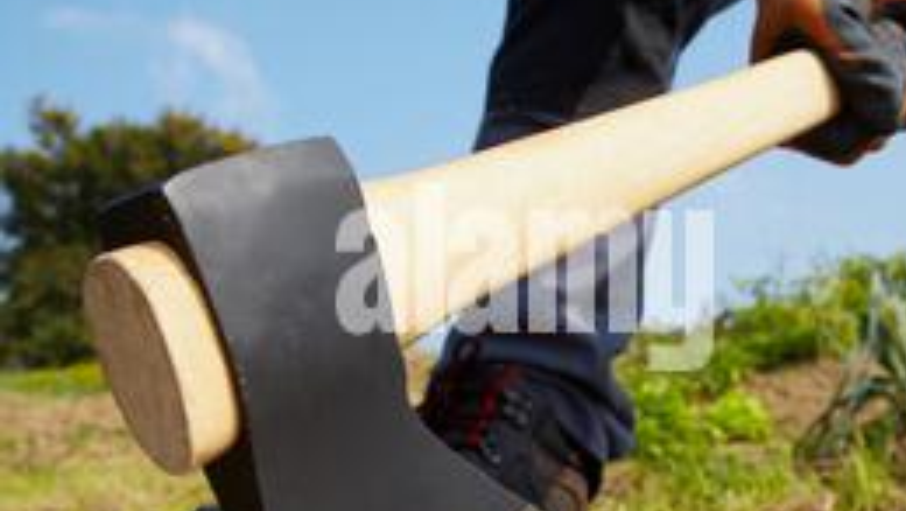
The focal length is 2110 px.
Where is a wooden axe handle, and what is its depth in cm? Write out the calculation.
Position in the image: (449, 239)
Endpoints: (113, 379), (827, 78)
Apparent size = sqrt((827 - 113)^2 + (379 - 78)^2) = 775 px
Actual size ≈ 31.4 cm
Distance = focal length * actual size / apparent size = 2110 * 31.4 / 775 = 85.5 cm
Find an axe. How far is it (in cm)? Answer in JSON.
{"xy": [344, 400], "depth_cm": 79.1}
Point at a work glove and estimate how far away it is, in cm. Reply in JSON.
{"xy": [827, 19], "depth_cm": 106.3}
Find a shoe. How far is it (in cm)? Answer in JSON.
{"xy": [484, 442], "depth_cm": 117.4}
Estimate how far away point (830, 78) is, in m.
1.071
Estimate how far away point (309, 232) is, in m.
0.775
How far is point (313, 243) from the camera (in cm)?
77.5
